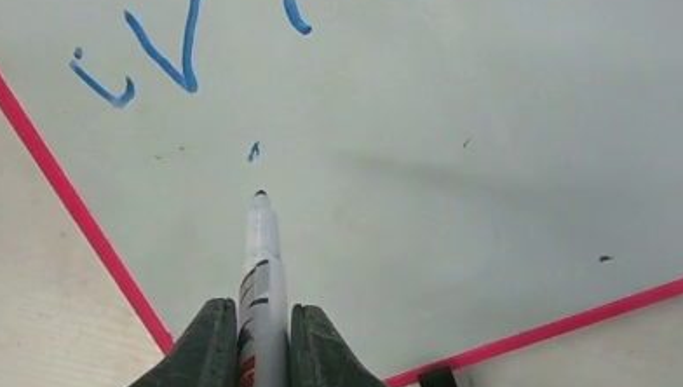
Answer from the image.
> What is the true 3D distance from the spot at pixel (662, 379) to the spot at pixel (82, 173)?
Roughly 23.4 centimetres.
> Tell me the distance from the viewpoint to the spot at pixel (82, 173).
Roughly 24.7 centimetres.
> what is distance of the spot at pixel (662, 379) to the camera
Roughly 30.4 centimetres.
> Estimate depth: the spot at pixel (589, 340).
Roughly 30.9 centimetres.
> Please report the distance between the lens and the spot at pixel (81, 309).
Roughly 34.0 centimetres.
